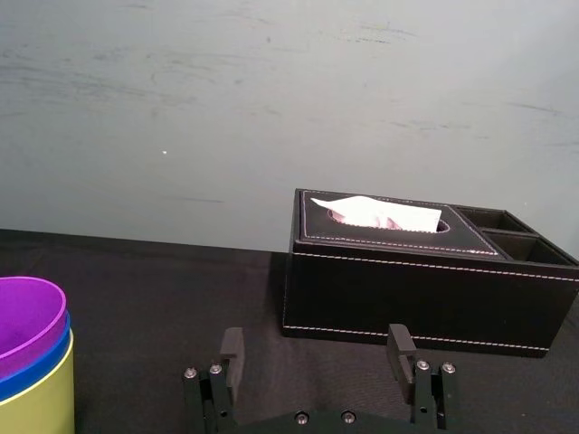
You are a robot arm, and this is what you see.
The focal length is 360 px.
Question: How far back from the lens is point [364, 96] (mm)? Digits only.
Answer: 606

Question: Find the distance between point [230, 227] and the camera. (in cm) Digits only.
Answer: 71.5

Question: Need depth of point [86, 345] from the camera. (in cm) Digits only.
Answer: 28.1

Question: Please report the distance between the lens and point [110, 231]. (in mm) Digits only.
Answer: 722

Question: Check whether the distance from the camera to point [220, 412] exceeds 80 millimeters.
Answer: Yes.

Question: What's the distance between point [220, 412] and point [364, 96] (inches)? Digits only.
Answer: 22.5

